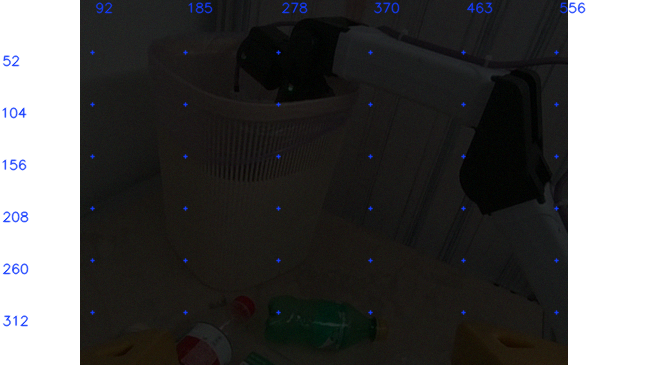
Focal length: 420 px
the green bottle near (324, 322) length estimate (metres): 0.158
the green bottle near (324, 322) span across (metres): 0.060
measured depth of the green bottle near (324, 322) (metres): 0.526
